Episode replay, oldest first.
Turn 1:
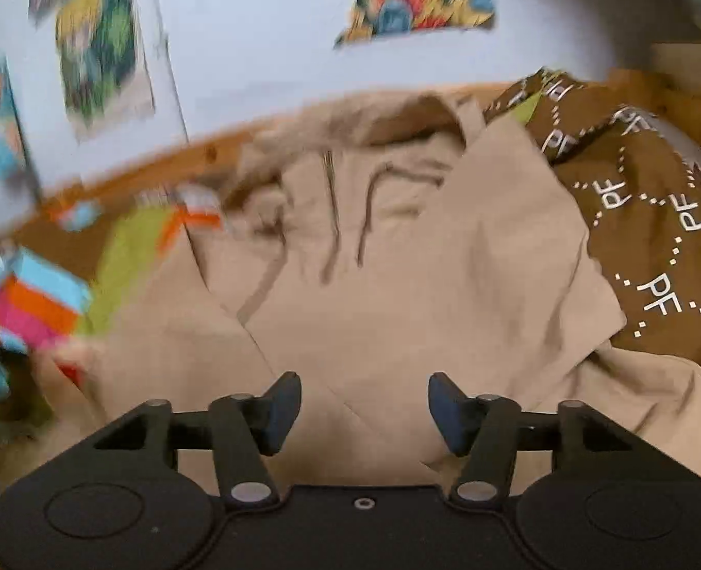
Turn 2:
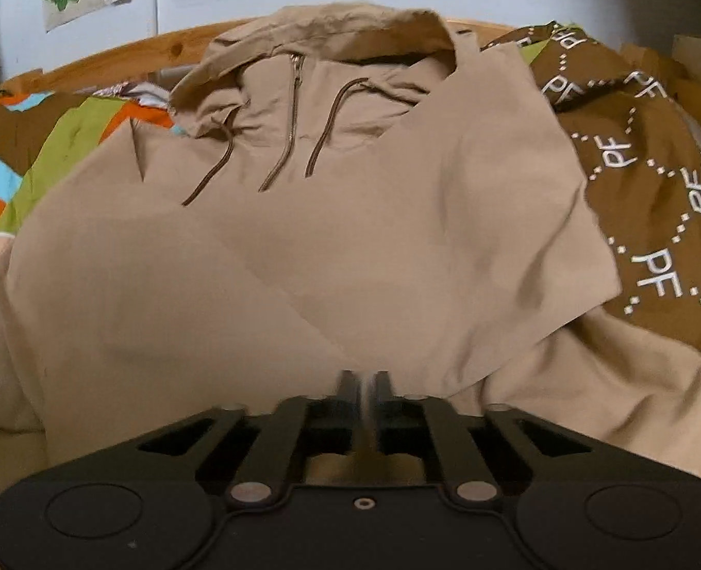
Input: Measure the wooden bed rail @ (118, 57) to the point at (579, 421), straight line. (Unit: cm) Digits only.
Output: 68.6
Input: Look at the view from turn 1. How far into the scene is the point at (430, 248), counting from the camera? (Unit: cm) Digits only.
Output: 31.5
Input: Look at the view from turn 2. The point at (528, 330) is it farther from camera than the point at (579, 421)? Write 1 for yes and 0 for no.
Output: 1
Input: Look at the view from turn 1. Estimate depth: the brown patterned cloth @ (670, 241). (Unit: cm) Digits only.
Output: 21.1
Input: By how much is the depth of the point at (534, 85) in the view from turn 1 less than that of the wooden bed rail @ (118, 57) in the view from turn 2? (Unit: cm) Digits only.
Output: 6.0
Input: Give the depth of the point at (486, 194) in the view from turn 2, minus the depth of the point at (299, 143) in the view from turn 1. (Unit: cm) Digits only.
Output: -21.2
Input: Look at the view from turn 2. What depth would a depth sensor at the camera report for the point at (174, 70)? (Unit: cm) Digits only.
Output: 45.3
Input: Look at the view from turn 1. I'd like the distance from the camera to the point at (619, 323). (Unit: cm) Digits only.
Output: 19.2
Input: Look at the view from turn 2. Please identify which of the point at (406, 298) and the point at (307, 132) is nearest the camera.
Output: point at (406, 298)
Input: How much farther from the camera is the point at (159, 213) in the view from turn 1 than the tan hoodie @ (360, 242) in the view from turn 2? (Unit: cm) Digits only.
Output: 28.7
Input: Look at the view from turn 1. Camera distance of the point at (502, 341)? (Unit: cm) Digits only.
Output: 25.5
